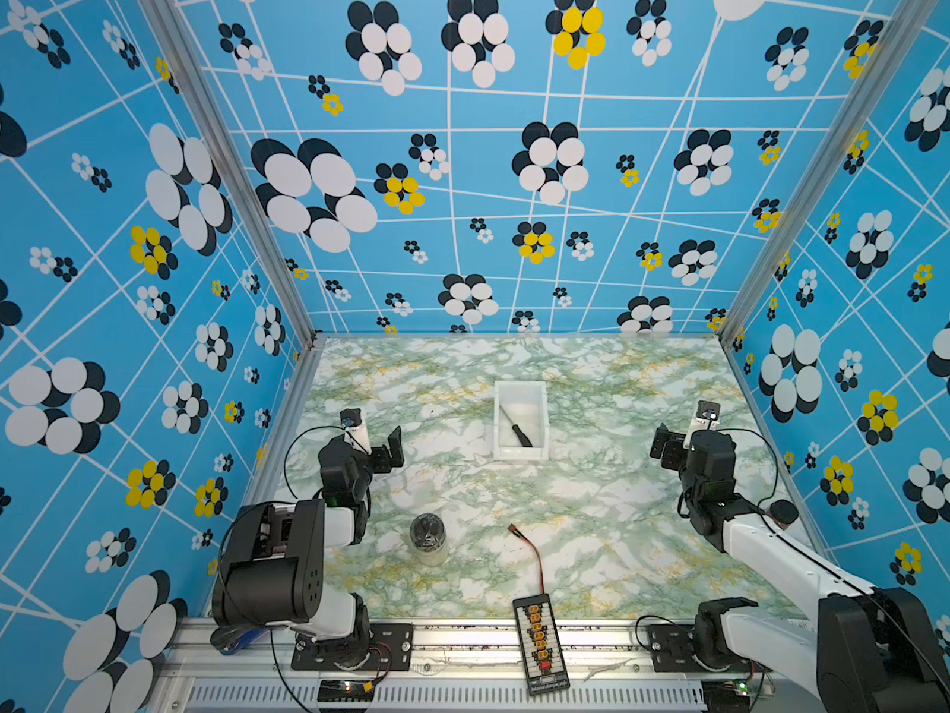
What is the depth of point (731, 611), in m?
0.637
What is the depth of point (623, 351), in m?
1.189
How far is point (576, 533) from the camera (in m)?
0.879
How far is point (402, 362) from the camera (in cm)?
116.7
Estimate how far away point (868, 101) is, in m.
0.774
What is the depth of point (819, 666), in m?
0.447
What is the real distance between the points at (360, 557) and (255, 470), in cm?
36.3
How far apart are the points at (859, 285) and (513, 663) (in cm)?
92.4
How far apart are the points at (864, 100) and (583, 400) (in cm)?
76.7
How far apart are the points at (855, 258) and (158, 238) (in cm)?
124.8
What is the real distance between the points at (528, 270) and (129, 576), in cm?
97.3
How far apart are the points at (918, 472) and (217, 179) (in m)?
1.357
